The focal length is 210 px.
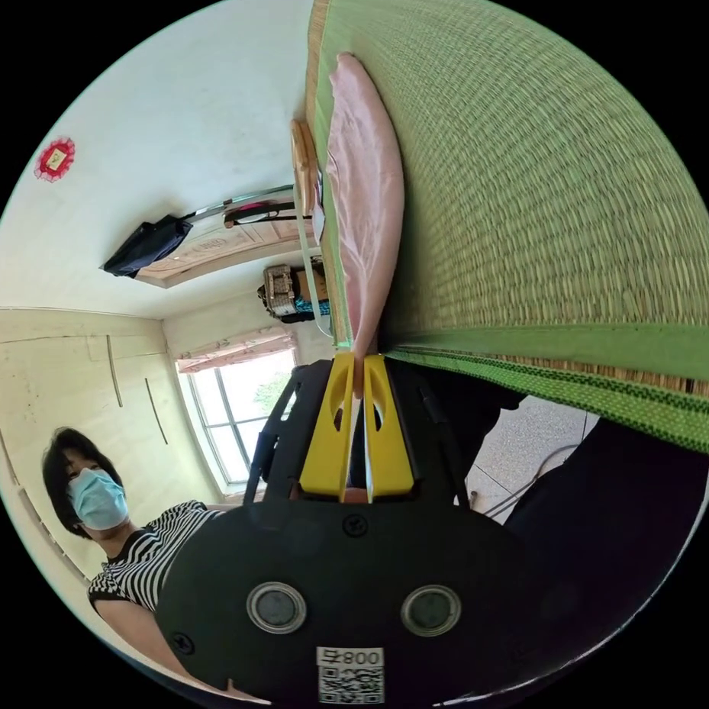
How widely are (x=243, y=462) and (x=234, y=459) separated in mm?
210

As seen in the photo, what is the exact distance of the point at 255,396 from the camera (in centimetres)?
370.8

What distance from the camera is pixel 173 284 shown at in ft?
7.133

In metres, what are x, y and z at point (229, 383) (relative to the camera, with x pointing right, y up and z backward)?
(-2.341, -0.526, -3.585)

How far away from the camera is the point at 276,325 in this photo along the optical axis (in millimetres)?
3522

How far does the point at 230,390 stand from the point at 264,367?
2.786 feet

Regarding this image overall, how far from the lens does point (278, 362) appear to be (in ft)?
12.011

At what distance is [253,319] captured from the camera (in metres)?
3.465

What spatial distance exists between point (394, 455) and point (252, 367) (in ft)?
13.126

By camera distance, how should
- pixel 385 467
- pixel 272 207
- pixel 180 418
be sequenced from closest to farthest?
pixel 385 467, pixel 272 207, pixel 180 418

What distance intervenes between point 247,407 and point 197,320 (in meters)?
1.869

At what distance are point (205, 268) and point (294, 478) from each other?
3093 mm

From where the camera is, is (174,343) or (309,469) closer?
(309,469)

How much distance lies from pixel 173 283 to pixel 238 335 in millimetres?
1472

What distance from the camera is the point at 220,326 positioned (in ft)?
11.098

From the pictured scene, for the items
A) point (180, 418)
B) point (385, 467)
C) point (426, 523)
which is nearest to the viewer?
point (426, 523)

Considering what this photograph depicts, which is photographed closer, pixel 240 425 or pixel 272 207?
pixel 272 207

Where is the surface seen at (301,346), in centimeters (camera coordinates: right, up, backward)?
(-90.4, 14.6, -360.6)

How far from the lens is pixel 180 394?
3.099 m

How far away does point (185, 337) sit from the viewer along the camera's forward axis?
3.255 m

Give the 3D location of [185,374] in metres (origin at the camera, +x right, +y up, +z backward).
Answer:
(-3.161, -0.344, -3.251)

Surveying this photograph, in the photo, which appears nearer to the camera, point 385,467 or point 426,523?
point 426,523

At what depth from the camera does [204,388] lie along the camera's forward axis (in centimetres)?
348.5
